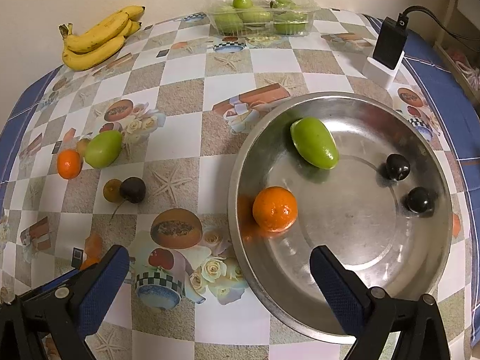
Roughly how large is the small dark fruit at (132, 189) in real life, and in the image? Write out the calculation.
Real size ~ 2.6 cm
Edges: (127, 200), (139, 177)
Size in the image = sqrt((139 - 127)**2 + (200 - 177)**2) = 26 px
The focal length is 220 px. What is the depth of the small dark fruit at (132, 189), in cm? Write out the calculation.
Depth = focal length * real size / size in the image = 220 * 2.6 / 26 = 22.0 cm
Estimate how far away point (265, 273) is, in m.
0.154
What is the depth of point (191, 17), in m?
0.362
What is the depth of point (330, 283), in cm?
7.9
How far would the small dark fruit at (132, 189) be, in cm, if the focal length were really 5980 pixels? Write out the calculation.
Depth = focal length * real size / size in the image = 5980 * 2.6 / 26 = 598.0 cm
